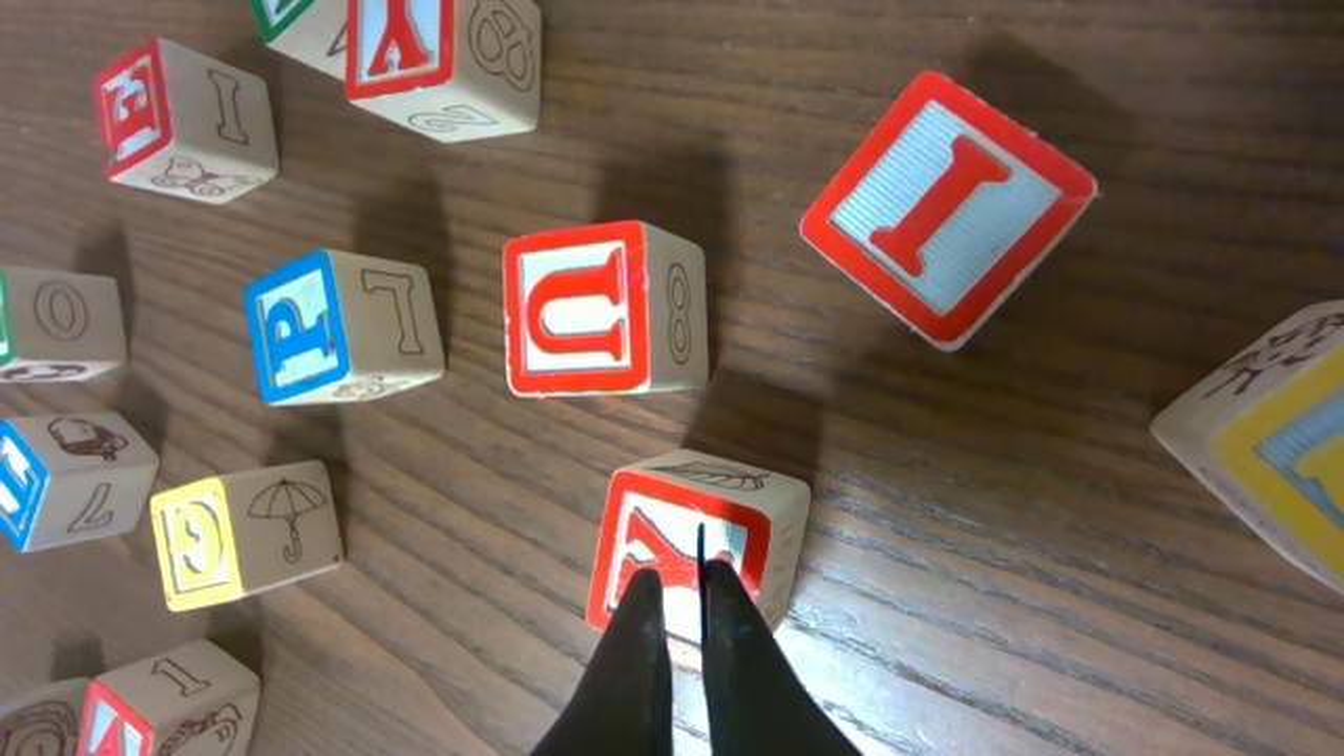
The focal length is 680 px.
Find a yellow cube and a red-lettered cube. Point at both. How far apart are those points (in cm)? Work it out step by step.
Yellow cube: at (244, 523), depth ≈ 16.6 cm
Red-lettered cube: at (946, 211), depth ≈ 9.8 cm
Gap in the image plane ≈ 15.6 cm
Depth gap = 16.6 - 9.8 = 6.8 cm
Straight-line distance = √(gap in the image plane² + depth gap²) = √(15.6² + 6.8²) = 17.0 cm
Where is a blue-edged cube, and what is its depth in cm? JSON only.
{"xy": [343, 324], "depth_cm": 14.7}
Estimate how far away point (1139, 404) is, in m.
0.11
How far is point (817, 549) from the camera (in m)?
0.14
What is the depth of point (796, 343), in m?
0.14
